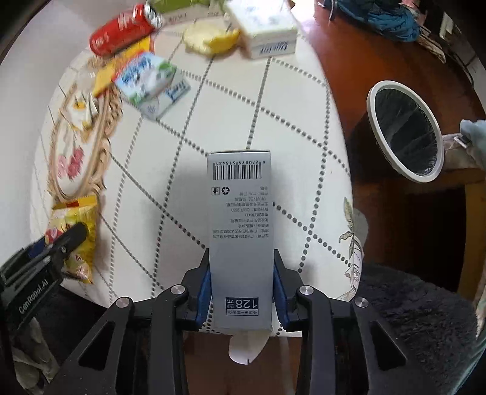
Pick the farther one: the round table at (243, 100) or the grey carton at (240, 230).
The round table.
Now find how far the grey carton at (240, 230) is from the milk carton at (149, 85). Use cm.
14.1cm.
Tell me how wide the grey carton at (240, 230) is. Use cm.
3.2cm.
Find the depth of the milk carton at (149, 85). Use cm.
11.9cm.
